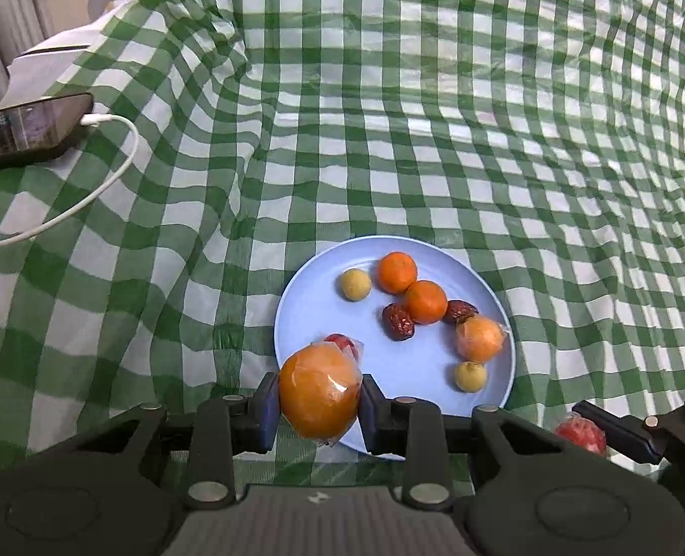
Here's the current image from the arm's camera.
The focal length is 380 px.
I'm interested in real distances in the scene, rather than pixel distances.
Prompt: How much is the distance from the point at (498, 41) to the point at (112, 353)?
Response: Around 66.7 centimeters

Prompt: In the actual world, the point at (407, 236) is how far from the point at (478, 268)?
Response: Around 8.0 centimeters

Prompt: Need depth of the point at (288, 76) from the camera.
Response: Around 51.9 centimeters

